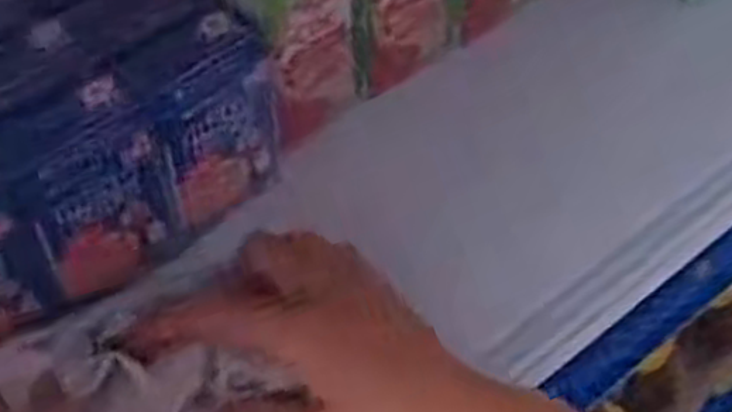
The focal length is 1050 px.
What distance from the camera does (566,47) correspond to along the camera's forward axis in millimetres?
600

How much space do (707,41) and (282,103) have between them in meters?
0.255

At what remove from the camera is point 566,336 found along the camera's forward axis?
43.9 cm

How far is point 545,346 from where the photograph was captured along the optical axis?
17.34 inches

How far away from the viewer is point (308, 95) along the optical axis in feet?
1.470

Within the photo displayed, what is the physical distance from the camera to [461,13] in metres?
0.483

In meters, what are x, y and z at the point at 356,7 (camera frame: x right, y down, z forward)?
(-0.004, -0.082, 0.429)

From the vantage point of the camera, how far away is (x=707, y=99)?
1.871 feet

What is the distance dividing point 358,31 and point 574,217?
244 mm

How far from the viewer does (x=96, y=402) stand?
0.355 metres

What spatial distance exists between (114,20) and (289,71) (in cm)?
7.2

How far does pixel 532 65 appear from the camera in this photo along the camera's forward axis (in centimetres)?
61.2

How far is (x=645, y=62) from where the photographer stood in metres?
0.583

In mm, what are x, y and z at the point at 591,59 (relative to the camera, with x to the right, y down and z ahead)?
(130, -84, 597)

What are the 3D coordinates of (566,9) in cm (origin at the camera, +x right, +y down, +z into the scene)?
(11.4, -11.2, 59.0)
